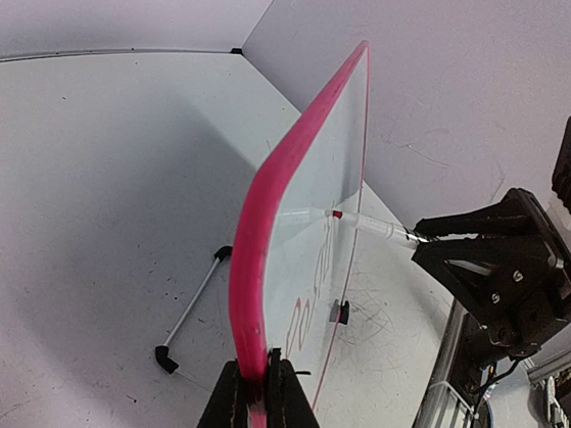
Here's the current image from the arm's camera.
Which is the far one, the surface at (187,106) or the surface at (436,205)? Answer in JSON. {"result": "surface at (436,205)"}
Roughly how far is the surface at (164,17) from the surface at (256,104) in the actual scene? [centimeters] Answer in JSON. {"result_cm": 24.5}
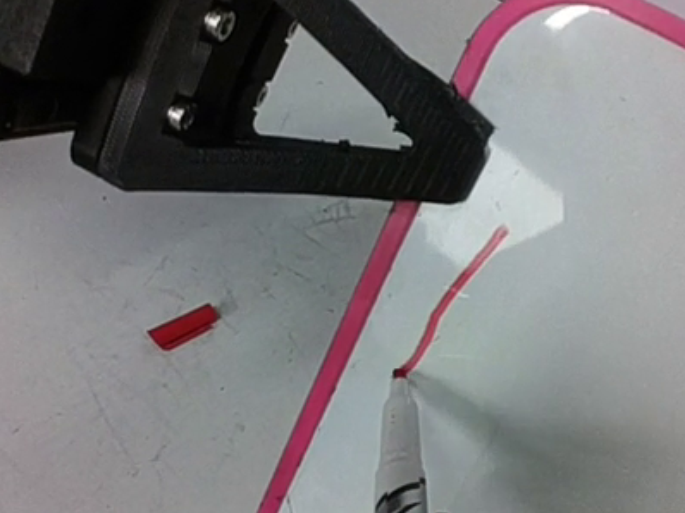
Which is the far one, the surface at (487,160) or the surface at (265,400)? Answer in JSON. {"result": "surface at (265,400)"}
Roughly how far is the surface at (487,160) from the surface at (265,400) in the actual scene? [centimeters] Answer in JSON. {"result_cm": 23.1}
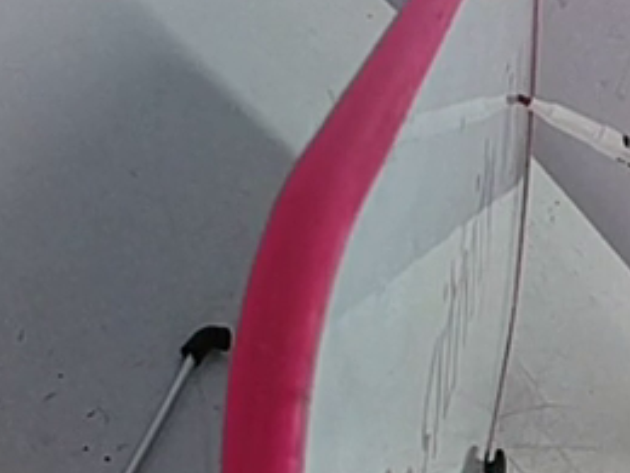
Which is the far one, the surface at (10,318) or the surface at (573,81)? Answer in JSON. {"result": "surface at (573,81)"}
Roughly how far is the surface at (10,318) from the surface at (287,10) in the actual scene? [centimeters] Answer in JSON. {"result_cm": 37.2}
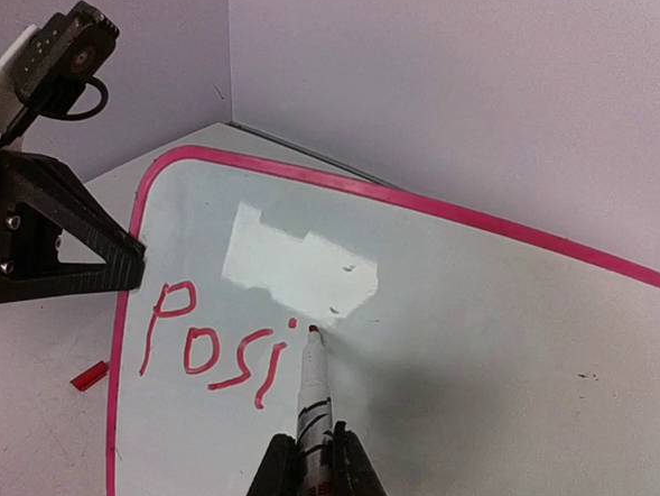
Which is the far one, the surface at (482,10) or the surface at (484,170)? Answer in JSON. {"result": "surface at (484,170)"}
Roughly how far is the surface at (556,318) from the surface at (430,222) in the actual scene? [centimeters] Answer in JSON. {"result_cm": 5.9}
